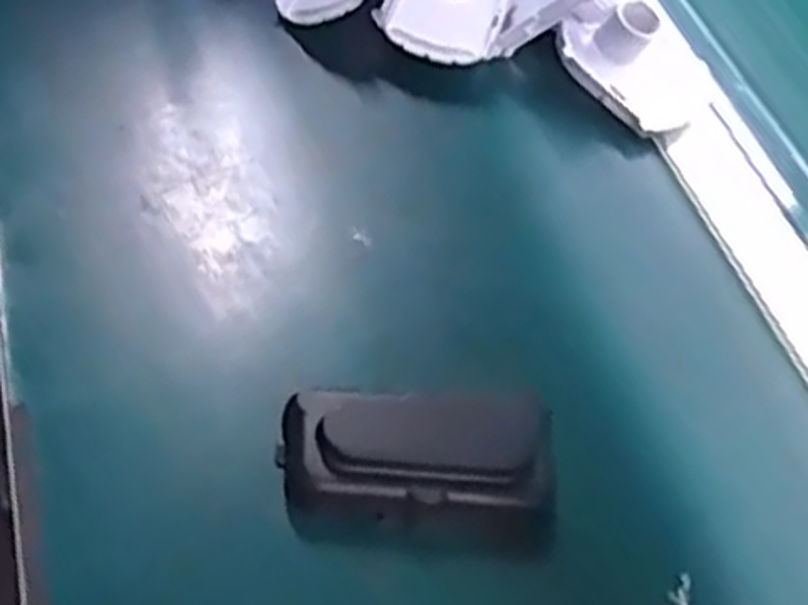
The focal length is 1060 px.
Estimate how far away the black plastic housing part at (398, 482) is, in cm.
42.4
